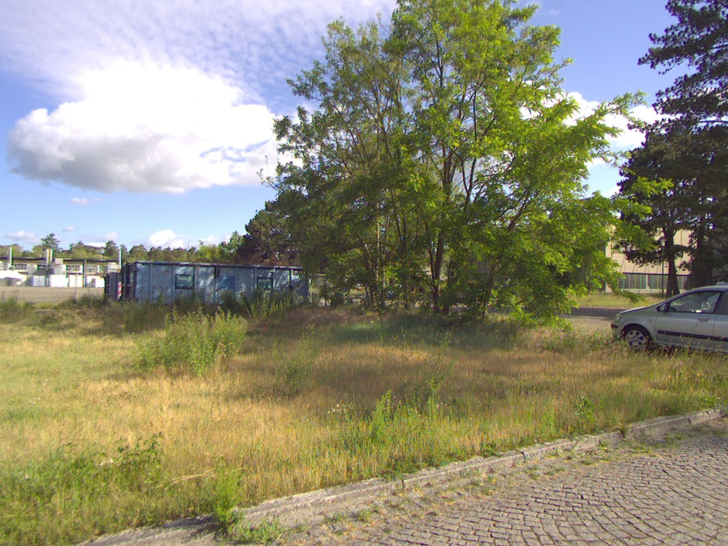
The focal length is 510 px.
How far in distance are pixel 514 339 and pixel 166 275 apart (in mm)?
11611

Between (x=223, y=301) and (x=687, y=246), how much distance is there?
46556 millimetres

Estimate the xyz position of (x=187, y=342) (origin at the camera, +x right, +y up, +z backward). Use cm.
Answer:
(-253, -95, -722)

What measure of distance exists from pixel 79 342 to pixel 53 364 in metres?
1.81

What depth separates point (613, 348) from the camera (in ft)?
33.3

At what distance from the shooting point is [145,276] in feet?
54.6

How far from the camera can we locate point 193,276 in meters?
17.6

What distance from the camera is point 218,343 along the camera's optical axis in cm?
756

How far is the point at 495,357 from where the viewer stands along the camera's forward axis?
31.8 ft

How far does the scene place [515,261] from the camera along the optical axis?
37.7ft

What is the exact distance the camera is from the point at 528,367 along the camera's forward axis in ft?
28.7

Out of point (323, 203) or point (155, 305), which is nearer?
point (155, 305)

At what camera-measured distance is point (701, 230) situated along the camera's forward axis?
47227mm

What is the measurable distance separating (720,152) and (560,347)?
21.3m

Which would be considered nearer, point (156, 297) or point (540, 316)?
point (540, 316)

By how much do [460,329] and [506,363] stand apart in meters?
3.04

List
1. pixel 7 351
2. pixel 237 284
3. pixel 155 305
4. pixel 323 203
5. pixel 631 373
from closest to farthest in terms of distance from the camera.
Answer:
pixel 631 373 < pixel 7 351 < pixel 155 305 < pixel 323 203 < pixel 237 284

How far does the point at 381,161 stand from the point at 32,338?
10.0 m

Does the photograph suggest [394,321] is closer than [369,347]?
No

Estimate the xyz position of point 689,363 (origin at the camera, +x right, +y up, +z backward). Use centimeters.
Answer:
(498, -134, -804)

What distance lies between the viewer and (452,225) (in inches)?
481

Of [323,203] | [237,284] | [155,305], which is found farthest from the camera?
[237,284]

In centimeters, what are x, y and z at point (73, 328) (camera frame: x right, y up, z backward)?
(-719, -131, -1229)
